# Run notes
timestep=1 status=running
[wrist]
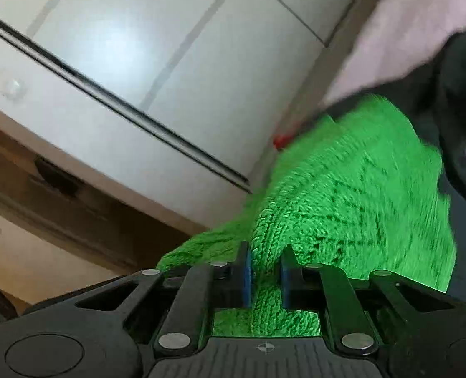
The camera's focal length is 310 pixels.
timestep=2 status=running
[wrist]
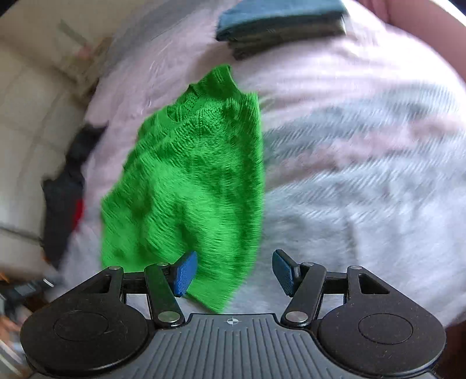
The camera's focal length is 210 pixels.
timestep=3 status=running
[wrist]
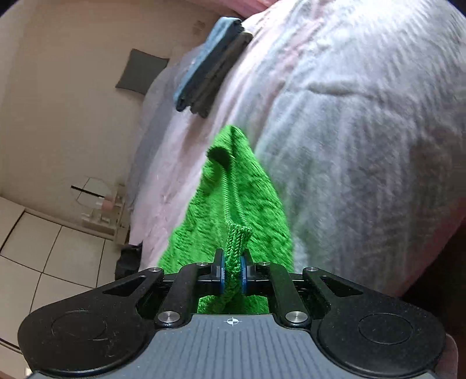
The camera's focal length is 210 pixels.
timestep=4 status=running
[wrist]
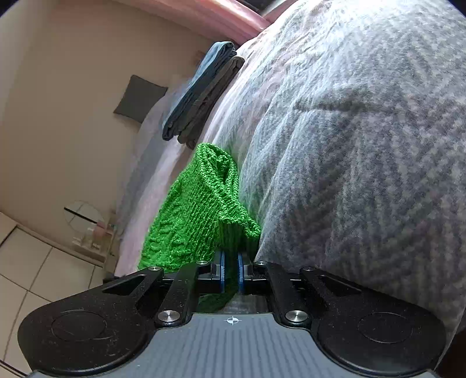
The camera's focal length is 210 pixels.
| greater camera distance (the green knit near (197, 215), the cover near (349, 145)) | the green knit |
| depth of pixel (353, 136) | 0.09m |
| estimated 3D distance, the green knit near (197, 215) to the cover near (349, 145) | 0.13m |
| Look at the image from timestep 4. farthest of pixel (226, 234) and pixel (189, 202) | pixel (189, 202) |
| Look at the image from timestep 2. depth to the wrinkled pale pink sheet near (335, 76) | 0.30m |
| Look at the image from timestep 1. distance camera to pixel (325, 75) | 1.57m |
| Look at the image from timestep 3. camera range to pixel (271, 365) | 0.04m |
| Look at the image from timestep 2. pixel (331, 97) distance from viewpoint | 0.29m |
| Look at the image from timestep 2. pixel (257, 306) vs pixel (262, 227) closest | pixel (257, 306) |
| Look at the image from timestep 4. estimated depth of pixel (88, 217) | 2.05m |
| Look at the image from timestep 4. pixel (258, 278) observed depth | 0.09m |
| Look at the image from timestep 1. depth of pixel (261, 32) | 1.41m |
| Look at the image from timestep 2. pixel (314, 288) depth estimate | 0.07m |
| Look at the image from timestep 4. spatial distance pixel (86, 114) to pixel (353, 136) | 2.31m |
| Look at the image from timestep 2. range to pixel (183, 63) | 0.58m |
